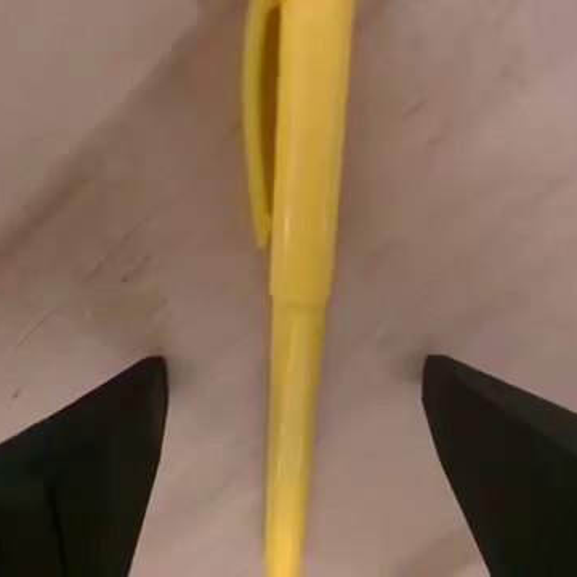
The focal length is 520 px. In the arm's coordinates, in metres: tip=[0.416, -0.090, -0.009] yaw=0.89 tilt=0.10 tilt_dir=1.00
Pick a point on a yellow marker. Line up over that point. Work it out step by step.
Yellow marker: at (297, 273)
Where the gripper would land: (300, 383)
Offset right in the image: about -0.003 m
Offset up in the image: about 0.026 m
Image right, in the arm's axes = (cos(yaw), sin(yaw)) = (cos(0.89), sin(0.89)) = (0.629, 0.777)
Image up, in the arm's axes = (-sin(yaw), cos(yaw)) = (-0.777, 0.629)
Move = offset right * image right + offset up * image up = -0.003 * (0.629, 0.777) + 0.026 * (-0.777, 0.629) = (-0.022, 0.014) m
Goal = tip + move = (0.416, -0.090) + (-0.022, 0.014) = (0.394, -0.076) m
Distance to move = sqrt((-0.022)^2 + 0.014^2) = 0.026 m
Lined up already (within 0.02 m)? 0.026 >= 0.02, so no
